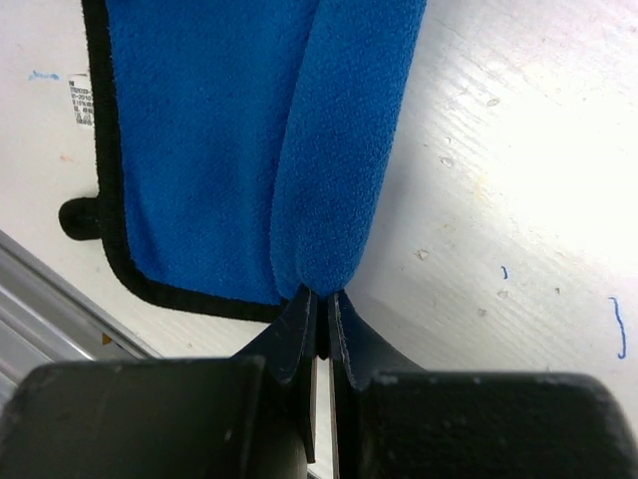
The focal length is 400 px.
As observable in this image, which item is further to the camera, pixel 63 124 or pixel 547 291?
pixel 63 124

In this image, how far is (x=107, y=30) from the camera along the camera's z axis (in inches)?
5.64

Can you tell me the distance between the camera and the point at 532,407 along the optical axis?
31 mm

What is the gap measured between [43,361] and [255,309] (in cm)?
13.5

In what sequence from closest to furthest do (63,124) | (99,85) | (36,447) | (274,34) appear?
(36,447) → (274,34) → (99,85) → (63,124)

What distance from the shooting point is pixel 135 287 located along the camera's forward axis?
166mm

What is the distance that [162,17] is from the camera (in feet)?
0.45

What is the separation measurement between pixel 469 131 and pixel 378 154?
40mm

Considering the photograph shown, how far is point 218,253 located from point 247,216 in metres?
0.02

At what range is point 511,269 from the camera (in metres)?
0.14

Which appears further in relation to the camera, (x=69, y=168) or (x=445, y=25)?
(x=69, y=168)

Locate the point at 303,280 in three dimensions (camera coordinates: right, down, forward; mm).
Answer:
(-5, 14, 133)

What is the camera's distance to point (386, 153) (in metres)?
0.13

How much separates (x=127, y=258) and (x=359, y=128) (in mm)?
107

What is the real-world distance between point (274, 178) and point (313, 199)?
0.02 m

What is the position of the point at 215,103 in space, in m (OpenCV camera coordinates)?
(-0.037, -0.048, 0.142)

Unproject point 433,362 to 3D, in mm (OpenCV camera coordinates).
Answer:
(47, 50, 159)

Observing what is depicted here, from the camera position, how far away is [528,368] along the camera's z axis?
0.491 ft

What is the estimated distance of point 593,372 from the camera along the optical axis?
144 mm

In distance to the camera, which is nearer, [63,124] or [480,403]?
[480,403]

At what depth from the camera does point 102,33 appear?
0.14 meters

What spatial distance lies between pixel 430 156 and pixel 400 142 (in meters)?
0.01

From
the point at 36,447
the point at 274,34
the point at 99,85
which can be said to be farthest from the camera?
the point at 99,85
